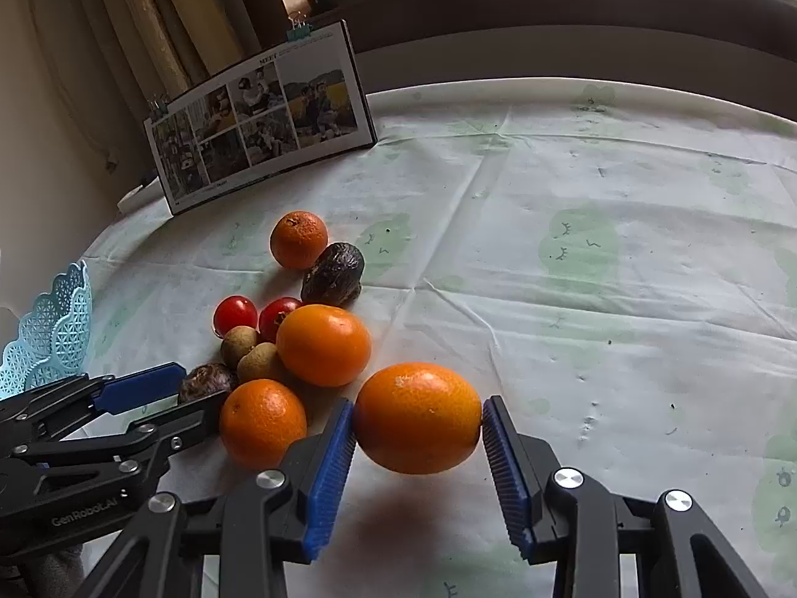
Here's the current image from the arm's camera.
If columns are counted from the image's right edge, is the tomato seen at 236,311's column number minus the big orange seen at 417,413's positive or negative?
positive
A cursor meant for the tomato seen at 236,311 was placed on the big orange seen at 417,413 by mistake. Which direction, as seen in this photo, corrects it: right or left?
left
